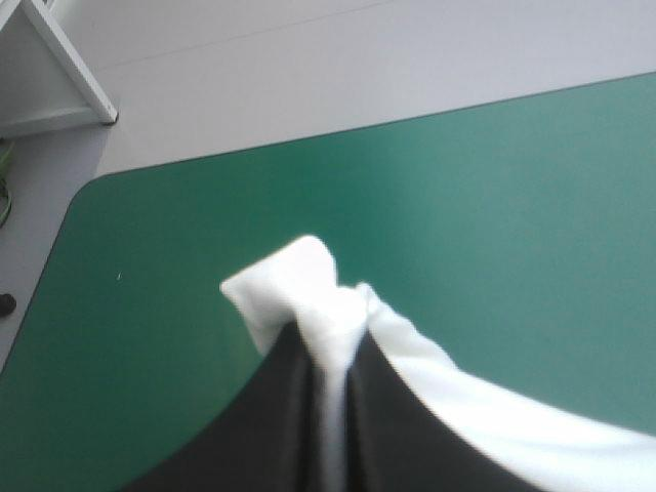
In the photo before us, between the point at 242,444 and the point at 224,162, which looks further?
the point at 224,162

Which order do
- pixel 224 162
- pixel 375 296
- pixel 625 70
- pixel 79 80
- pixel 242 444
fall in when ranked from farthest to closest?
pixel 79 80 → pixel 625 70 → pixel 224 162 → pixel 375 296 → pixel 242 444

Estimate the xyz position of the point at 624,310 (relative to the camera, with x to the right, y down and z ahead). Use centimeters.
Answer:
(17.7, 5.3, 30.1)

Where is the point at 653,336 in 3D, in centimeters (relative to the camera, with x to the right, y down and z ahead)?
(18.5, 6.5, 28.7)

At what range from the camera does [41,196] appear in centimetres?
186.8

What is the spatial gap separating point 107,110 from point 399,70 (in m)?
1.148

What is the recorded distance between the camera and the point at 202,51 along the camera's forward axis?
6.925ft

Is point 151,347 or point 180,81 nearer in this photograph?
point 151,347

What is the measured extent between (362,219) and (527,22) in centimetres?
157.6

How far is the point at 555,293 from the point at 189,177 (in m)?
0.318

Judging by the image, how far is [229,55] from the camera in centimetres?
203.4

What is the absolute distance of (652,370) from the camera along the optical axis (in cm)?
27.6

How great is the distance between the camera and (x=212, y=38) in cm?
215.9

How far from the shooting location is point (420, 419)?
0.076 meters

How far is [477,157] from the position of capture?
405 millimetres

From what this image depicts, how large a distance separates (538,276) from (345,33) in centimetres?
174.6

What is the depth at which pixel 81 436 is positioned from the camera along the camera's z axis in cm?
32.5

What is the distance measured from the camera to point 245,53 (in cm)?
201.3

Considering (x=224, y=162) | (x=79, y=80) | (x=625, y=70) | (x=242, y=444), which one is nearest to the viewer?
(x=242, y=444)

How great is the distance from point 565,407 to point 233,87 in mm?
1785

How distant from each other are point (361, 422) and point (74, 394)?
33.5 centimetres

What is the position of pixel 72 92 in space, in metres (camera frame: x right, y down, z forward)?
(-0.969, -0.493, 1.967)
